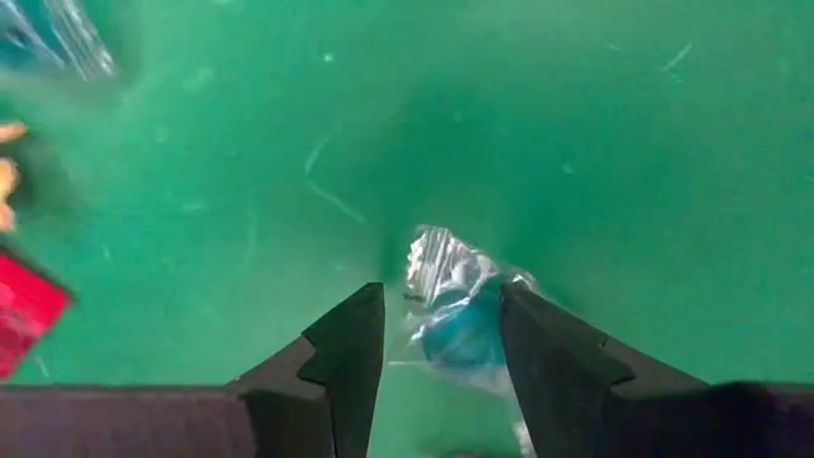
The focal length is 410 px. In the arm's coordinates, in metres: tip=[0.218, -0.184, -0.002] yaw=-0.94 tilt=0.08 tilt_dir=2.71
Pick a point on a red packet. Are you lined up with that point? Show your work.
Red packet: at (34, 299)
Spot straight below the gripper: (447, 286)
Gap right in the picture ≈ -0.132 m
Gap up in the picture ≈ -0.009 m
Picture right, in the arm's axes = (cos(yaw), sin(yaw)) = (cos(-0.94), sin(-0.94)) = (0.590, -0.808)
Picture up, in the arm's axes = (-sin(yaw), cos(yaw)) = (0.808, 0.590)
Move = gap right × picture right + gap up × picture up = -0.132 × (0.590, -0.808) + (-0.009) × (0.808, 0.590) = (-0.085, 0.101) m
Target = tip + move = (0.218, -0.184) + (-0.085, 0.101) = (0.133, -0.083) m
Length of the move = √((-0.085)² + 0.101²) = 0.132 m
Lined up (within 0.02 m)? 0.132 ≥ 0.02, so no
